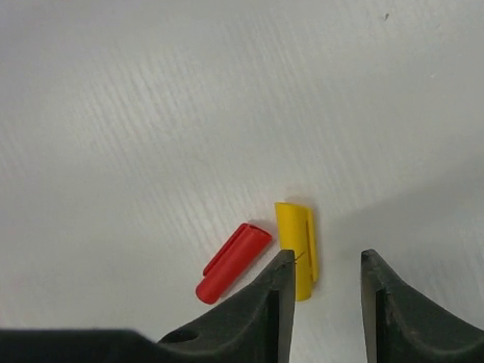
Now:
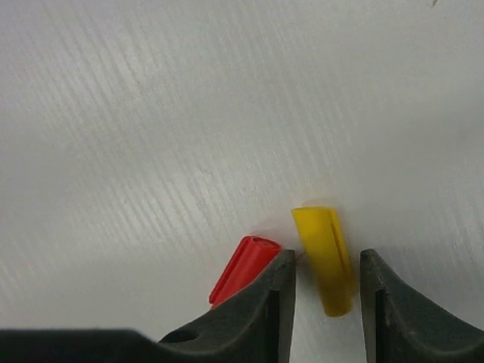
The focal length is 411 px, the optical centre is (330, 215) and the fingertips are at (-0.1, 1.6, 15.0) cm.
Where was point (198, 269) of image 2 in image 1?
[194, 247]
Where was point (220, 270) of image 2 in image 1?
[215, 249]
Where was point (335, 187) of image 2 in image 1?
[313, 185]
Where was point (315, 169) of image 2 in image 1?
[297, 167]
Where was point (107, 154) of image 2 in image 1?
[123, 148]
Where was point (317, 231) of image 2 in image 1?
[293, 224]
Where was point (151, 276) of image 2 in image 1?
[155, 252]
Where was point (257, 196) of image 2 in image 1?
[247, 188]
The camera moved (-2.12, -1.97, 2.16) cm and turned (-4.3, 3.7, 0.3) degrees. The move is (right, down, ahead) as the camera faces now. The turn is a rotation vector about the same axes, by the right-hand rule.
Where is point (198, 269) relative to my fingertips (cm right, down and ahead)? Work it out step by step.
In image 1: (194, 247)
Lens distortion: small
Corrected for the turn = (194, 247) rotated by (4.3, -3.7, -0.3) degrees = (164, 217)
Disparity in y = 217 - 269 = -52 px
Pixels from centre = 217 - 215 = 2 px
Depth = (focal length * move down - pixels from centre * move ahead) / disparity = (411 * (-1.97) - 2 * 2.16) / (-52) = (-809.67 - 4.32) / (-52) = -813.99 / (-52) = 15.7 cm
Right of the camera = (x - centre x) * depth / focal length = (198 - 330) * 15.7 / 411 = -5.0 cm
Down from the camera = (y - centre y) * depth / focal length = (269 - 215) * 15.7 / 411 = 2.1 cm
Offset = (right, down, depth) - fingertips = (-5.0, 2.1, 15.7) - (-0.1, 1.6, 15.0) = (-4.9, 0.5, 0.7) cm
Between the fingers? maybe
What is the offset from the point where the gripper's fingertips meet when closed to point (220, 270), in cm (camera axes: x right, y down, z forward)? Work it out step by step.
In image 1: (215, 249)
Lens distortion: small
Corrected for the turn = (215, 249) rotated by (4.3, -3.7, -0.3) degrees = (186, 219)
Disparity in y = 219 - 270 = -51 px
Pixels from centre = 219 - 215 = 4 px
Depth = (focal length * move down - pixels from centre * move ahead) / disparity = (411 * (-1.97) - 4 * 2.16) / (-51) = (-809.67 - 8.64) / (-51) = -818.31 / (-51) = 16.0 cm
Right of the camera = (x - centre x) * depth / focal length = (220 - 330) * 16.0 / 411 = -4.3 cm
Down from the camera = (y - centre y) * depth / focal length = (270 - 215) * 16.0 / 411 = 2.1 cm
Offset = (right, down, depth) - fingertips = (-4.3, 2.1, 16.0) - (-0.1, 1.6, 15.0) = (-4.2, 0.5, 1.0) cm
Between the fingers? maybe
